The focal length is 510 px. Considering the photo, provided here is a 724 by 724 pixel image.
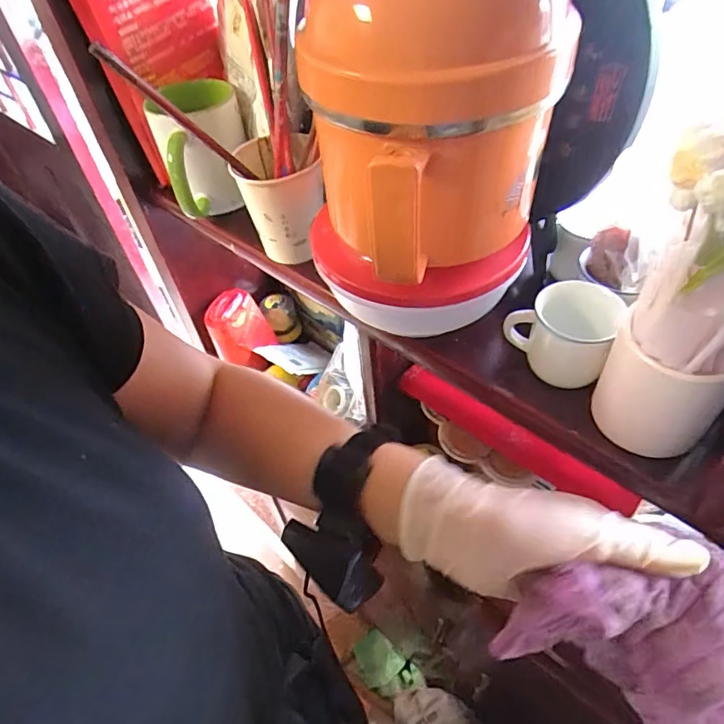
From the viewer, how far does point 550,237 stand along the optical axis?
1.259 ft

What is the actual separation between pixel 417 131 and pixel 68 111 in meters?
1.271

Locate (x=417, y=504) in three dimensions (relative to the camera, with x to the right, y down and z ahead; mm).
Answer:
(30, 77, 276)

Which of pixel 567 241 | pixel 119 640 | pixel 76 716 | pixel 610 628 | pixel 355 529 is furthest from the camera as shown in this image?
pixel 567 241

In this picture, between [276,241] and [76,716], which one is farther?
[276,241]

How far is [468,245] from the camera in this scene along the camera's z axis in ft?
0.976

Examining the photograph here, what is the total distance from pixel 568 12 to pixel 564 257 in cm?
16.0

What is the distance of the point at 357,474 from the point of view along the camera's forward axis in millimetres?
321

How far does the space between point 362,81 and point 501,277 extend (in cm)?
14.5

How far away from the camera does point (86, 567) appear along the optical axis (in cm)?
18.7

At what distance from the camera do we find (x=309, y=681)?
386 millimetres

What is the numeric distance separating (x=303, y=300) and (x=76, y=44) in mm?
370

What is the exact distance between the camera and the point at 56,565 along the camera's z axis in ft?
0.580

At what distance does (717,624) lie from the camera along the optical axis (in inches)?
9.41

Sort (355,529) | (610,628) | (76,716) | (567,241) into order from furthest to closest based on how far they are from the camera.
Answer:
1. (567,241)
2. (355,529)
3. (610,628)
4. (76,716)

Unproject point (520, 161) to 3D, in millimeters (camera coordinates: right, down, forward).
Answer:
(84, -106, 271)

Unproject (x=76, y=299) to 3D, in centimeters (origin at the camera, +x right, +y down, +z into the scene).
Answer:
(-13.0, -2.9, 23.3)

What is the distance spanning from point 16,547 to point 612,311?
13.02 inches

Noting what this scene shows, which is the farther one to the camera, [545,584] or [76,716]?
[545,584]

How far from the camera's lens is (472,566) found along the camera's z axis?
0.896 feet

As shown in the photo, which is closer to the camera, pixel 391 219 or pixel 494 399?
pixel 391 219

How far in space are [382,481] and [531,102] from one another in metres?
0.213

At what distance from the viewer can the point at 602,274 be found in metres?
0.339
